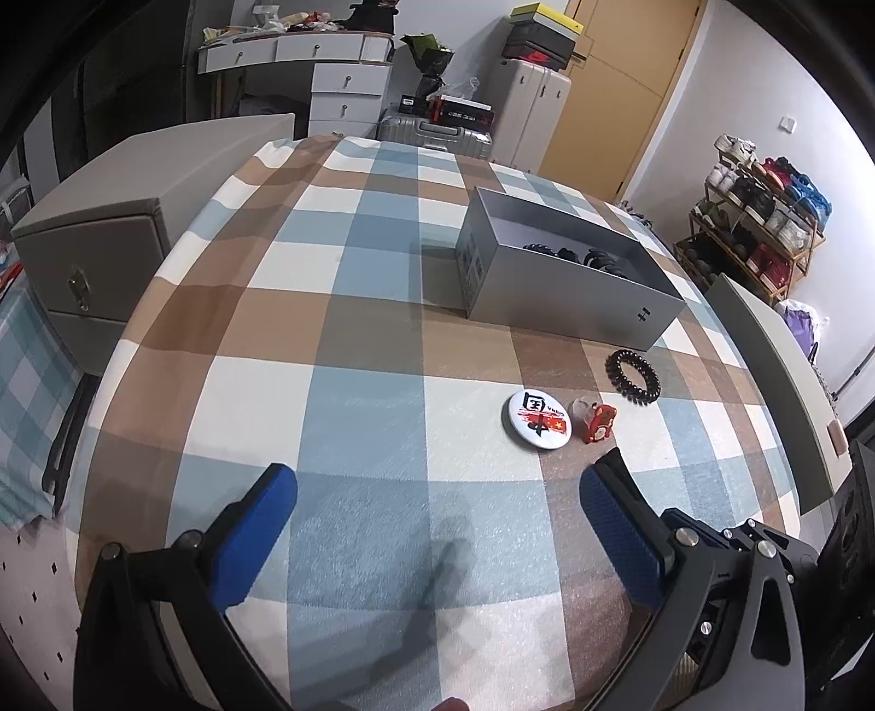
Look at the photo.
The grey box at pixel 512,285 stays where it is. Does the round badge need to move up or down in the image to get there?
Up.
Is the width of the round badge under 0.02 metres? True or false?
False.
